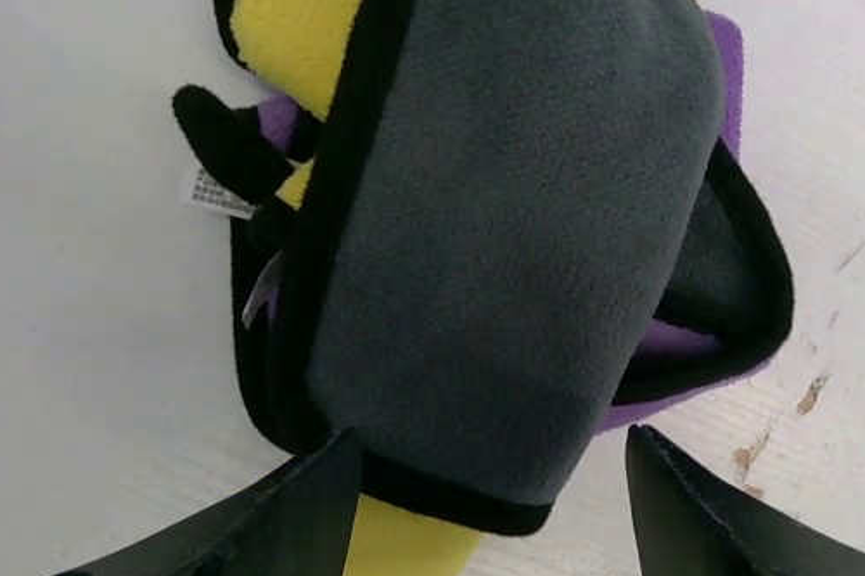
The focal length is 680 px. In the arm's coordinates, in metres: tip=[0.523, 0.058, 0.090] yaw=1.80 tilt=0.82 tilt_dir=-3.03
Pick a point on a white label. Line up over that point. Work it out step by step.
White label: at (203, 192)
Going straight down, the gripper lands at: (489, 423)
Gap right in the image ≈ -0.077 m
Gap up in the image ≈ 0.059 m
Image right, in the arm's axes = (cos(yaw), sin(yaw)) = (cos(1.80), sin(1.80)) = (-0.227, 0.974)
Image up, in the arm's axes = (-sin(yaw), cos(yaw)) = (-0.974, -0.227)
Move = gap right × image right + gap up × image up = -0.077 × (-0.227, 0.974) + 0.059 × (-0.974, -0.227) = (-0.040, -0.088) m
Target = tip + move = (0.523, 0.058) + (-0.040, -0.088) = (0.483, -0.030) m
Length of the move = √((-0.040)² + (-0.088)²) = 0.097 m
Already lined up (within 0.02 m)? 0.097 ≥ 0.02, so no
